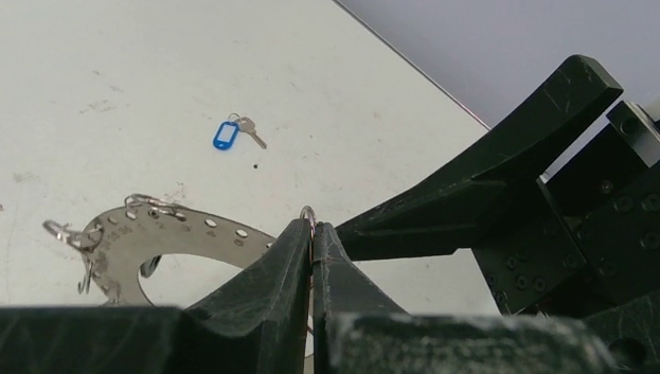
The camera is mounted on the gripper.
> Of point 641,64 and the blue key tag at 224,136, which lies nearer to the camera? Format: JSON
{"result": "blue key tag at 224,136"}
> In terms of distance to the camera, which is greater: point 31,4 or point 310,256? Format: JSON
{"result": "point 31,4"}
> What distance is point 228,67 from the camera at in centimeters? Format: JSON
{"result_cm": 62.9}
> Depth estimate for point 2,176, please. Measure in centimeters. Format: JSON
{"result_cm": 41.4}
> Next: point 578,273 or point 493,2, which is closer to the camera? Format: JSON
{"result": "point 578,273"}
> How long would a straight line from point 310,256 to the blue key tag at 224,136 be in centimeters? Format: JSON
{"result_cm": 44.2}
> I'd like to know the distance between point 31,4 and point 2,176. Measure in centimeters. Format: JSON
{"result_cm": 27.5}
